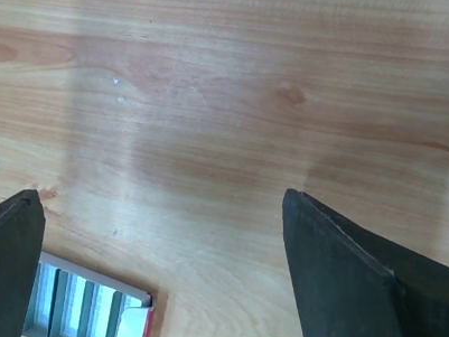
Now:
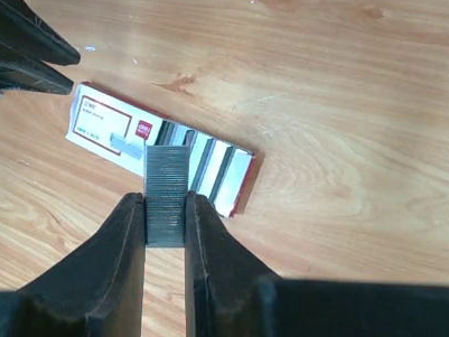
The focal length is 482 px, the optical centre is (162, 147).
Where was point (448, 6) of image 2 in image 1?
[399, 83]
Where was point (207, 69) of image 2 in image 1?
[71, 179]
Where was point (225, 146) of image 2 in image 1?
[111, 291]
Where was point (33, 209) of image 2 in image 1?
out of view
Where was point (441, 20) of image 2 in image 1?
[392, 105]
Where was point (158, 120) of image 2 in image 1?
hidden
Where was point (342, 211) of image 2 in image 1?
out of view
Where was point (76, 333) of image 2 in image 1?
on the gripper
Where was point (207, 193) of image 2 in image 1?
out of view
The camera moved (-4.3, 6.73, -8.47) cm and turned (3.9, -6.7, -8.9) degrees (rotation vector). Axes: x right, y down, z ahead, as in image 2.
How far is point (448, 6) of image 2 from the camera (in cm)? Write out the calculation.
Match in image 1: (399, 83)
Lens distortion: small
With the camera's turn undone = (399, 83) rotated by (-3.9, 6.7, 8.9) degrees = (477, 157)
Disparity in y = 157 - 6 = 151 px
Pixels from centre = 157 - 147 = 10 px
Depth = (focal length * move down - pixels from centre * move ahead) / disparity = (482 * 6.73 - 10 * (-8.47)) / 151 = (3243.86 - (-84.7)) / 151 = 3328.56 / 151 = 22.0 cm
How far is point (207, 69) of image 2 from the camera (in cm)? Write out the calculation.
Match in image 1: (71, 179)
Lens distortion: small
With the camera's turn undone = (71, 179) rotated by (-3.9, 6.7, 8.9) degrees = (121, 201)
Disparity in y = 201 - 69 = 132 px
Pixels from centre = 201 - 147 = 54 px
Depth = (focal length * move down - pixels from centre * move ahead) / disparity = (482 * 6.73 - 54 * (-8.47)) / 132 = (3243.86 - (-457.38)) / 132 = 3701.24 / 132 = 28.0 cm
